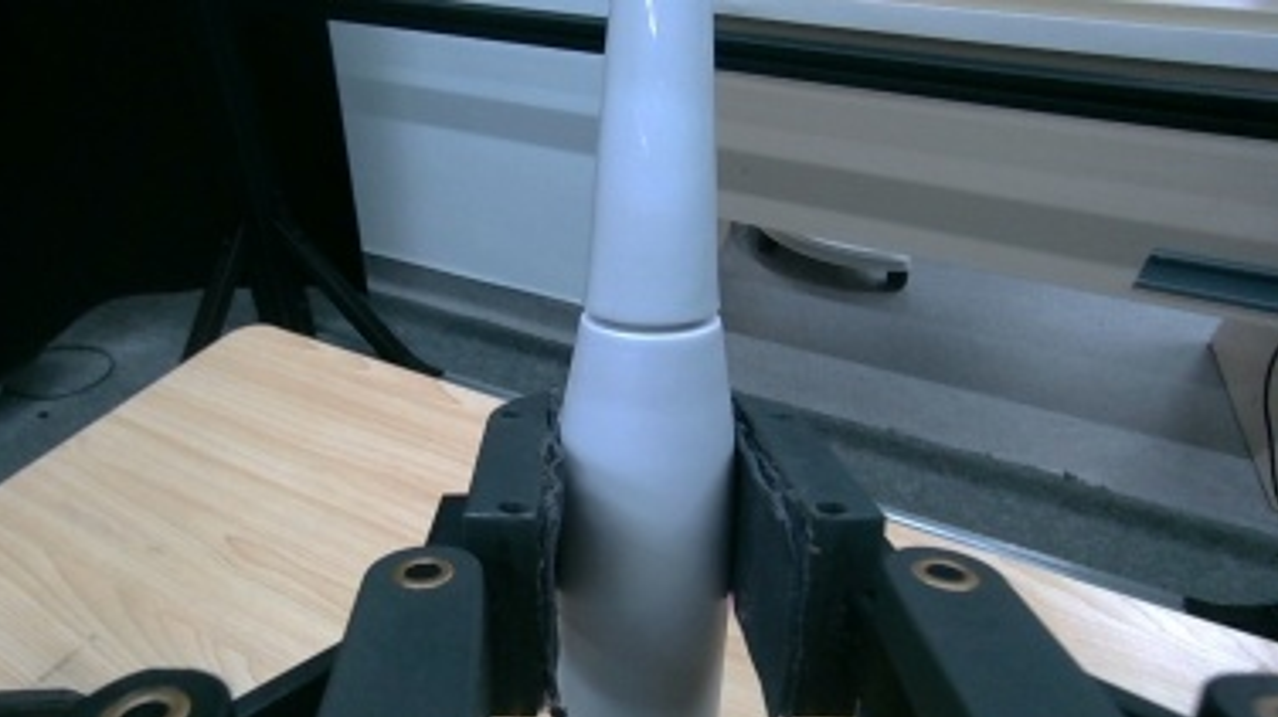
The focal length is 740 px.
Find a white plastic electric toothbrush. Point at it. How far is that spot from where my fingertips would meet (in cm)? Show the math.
Where the fingertips would meet: pixel (634, 450), depth ≈ 11.2 cm
White plastic electric toothbrush: pixel (644, 443), depth ≈ 8.6 cm
Forward = object depth − fingertip depth = 8.6 − 11.2 = -2.6 cm
Right of the fingertips ≈ -0.1 cm
Down from the fingertips ≈ -0.2 cm
Straight-line distance = √(forward² + right² + down²) = √((-2.6)² + (-0.1)² + (-0.2)²) = 2.6 cm
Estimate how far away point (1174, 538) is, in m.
1.158
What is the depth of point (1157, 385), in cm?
145.2
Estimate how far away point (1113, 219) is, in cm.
109.2
